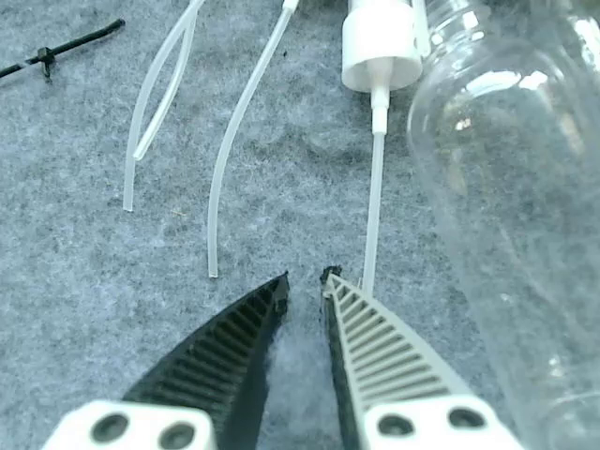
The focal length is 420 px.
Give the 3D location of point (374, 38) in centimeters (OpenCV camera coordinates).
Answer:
(2.0, -5.1, 11.6)

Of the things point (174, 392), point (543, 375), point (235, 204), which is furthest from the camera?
point (235, 204)

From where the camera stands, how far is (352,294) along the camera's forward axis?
0.12m

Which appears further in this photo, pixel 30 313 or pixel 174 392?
pixel 30 313

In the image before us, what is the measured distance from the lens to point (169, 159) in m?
0.15

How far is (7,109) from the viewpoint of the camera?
16.8 cm

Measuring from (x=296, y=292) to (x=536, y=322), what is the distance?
0.232 feet

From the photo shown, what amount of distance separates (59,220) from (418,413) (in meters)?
0.14

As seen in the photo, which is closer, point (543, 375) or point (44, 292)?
point (543, 375)

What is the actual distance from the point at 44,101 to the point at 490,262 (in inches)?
6.71

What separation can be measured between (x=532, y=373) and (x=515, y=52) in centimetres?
8.9

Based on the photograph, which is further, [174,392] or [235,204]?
[235,204]

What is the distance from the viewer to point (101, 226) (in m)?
0.15

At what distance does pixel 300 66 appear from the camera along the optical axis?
0.460ft

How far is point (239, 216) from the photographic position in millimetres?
143

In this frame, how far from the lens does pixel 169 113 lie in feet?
0.49

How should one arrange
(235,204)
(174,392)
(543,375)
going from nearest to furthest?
(174,392)
(543,375)
(235,204)

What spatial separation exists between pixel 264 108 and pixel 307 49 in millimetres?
24

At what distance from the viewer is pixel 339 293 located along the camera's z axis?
118mm

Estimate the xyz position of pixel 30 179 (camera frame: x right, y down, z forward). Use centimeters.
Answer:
(-10.4, -1.7, 16.4)

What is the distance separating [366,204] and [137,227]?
0.08m

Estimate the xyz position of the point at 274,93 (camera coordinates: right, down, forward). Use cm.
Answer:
(-0.9, -4.4, 14.2)

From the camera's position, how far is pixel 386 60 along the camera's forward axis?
0.12 meters
